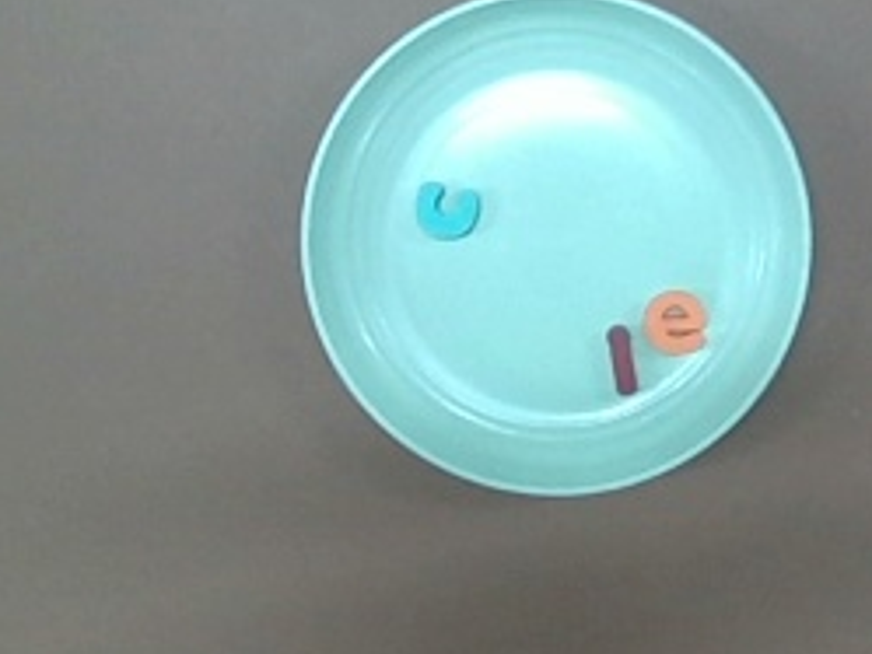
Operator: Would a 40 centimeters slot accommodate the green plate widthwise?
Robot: Yes
